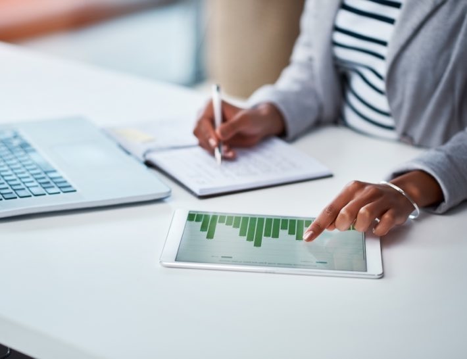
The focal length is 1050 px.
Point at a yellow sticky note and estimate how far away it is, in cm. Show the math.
Pixel: (134, 135)
Edge pixels: (114, 130), (154, 139)
Size in the image = √((154 - 114)² + (139 - 130)²) = 41 px
Actual size ≈ 5.4 cm
Distance = focal length × actual size / size in the image = 1050 × 5.4 / 41 = 138.3 cm
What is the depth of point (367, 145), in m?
1.42
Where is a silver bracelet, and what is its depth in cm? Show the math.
Pixel: (406, 196)
Edge pixels: (385, 181), (419, 215)
Size in the image = √((419 - 385)² + (215 - 181)²) = 48 px
Actual size ≈ 5.5 cm
Distance = focal length × actual size / size in the image = 1050 × 5.5 / 48 = 120.3 cm
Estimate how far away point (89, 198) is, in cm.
118.6
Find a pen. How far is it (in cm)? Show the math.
Pixel: (217, 119)
Edge pixels: (216, 85), (219, 164)
Size in the image = √((219 - 216)² + (164 - 85)²) = 79 px
Actual size ≈ 10.4 cm
Distance = focal length × actual size / size in the image = 1050 × 10.4 / 79 = 138.2 cm
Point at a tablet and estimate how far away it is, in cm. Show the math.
Pixel: (266, 246)
Edge pixels: (168, 237), (381, 258)
Size in the image = √((381 - 168)² + (258 - 237)²) = 214 px
Actual size ≈ 22.9 cm
Distance = focal length × actual size / size in the image = 1050 × 22.9 / 214 = 112.4 cm
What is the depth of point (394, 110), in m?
1.43
